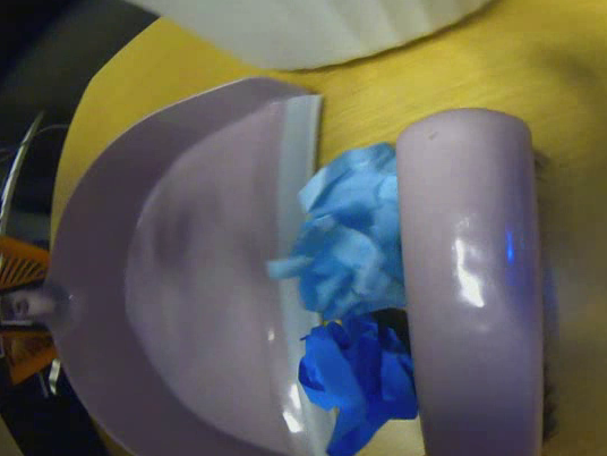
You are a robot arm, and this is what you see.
- distance from camera to the surface at (592, 118) (millimetres)?
= 131
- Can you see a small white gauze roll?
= no
- The surface at (438, 370) to the surface at (493, 261), how far (millimetres)?
= 35
- Give a pixel on the broom, and its distance along the optical axis in millimetres.
= (473, 306), 75 mm
